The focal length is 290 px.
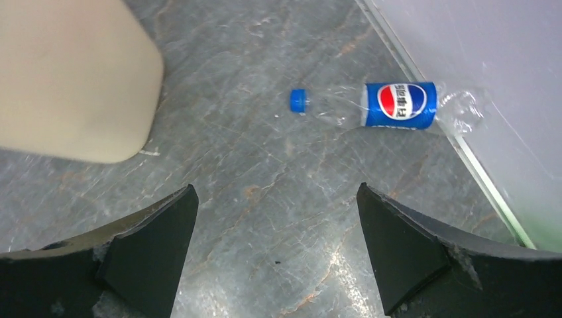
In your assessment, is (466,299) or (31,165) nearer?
(466,299)

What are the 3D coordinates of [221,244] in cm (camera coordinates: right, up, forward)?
(-7.3, -10.7, 36.2)

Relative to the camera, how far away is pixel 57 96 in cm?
22.8

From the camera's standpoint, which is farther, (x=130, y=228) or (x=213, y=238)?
(x=213, y=238)

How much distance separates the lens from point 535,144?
309 millimetres

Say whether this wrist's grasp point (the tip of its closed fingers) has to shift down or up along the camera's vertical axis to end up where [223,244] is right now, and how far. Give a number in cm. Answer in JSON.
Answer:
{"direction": "down", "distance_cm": 9.0}

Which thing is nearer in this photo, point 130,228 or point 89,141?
point 130,228

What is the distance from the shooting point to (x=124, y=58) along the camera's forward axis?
0.301 meters

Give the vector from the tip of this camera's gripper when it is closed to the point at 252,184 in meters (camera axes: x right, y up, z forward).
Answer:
(-0.034, -0.015, 0.223)

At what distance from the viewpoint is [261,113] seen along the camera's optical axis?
388 millimetres

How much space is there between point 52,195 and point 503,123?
0.583 meters

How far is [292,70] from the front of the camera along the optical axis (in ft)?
1.300

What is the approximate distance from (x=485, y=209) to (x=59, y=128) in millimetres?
467

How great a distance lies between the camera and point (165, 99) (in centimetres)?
40.1

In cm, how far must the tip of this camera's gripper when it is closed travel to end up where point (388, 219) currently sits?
6.0

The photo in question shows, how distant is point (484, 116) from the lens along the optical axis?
35.3 centimetres

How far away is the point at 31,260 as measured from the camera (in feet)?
0.167

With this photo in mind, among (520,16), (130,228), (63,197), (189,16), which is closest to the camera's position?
(130,228)

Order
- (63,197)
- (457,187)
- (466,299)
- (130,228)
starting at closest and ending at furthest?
(466,299), (130,228), (457,187), (63,197)

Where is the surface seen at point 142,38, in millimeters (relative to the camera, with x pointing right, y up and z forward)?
(-162, 144, 337)

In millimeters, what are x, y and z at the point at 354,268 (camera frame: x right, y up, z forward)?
(91, -132, 348)

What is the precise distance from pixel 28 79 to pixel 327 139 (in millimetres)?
300

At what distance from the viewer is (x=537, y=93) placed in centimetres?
27.9

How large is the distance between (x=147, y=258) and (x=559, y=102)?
14.13 inches

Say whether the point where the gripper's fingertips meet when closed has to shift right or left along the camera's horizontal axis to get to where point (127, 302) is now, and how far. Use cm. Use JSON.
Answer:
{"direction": "left", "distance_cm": 4.2}

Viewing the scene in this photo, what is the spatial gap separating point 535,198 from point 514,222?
3.7cm

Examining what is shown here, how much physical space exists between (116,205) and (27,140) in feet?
0.527
